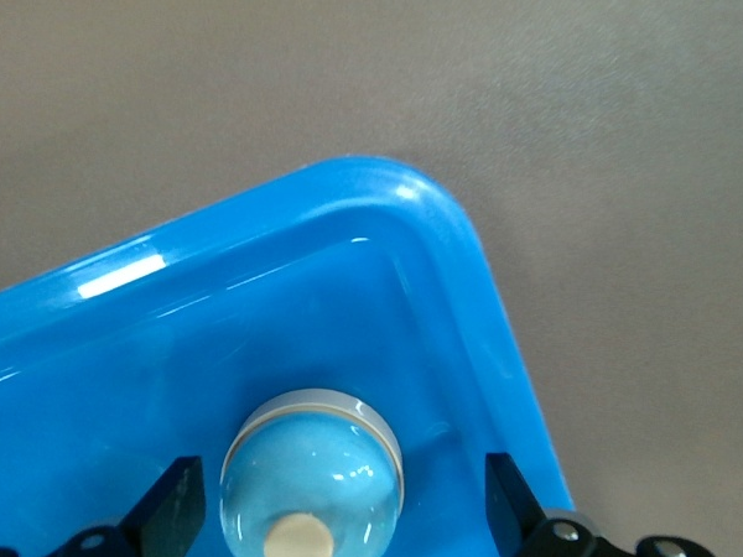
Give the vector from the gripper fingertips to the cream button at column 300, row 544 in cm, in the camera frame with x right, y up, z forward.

(-1.0, -1.1, -3.1)

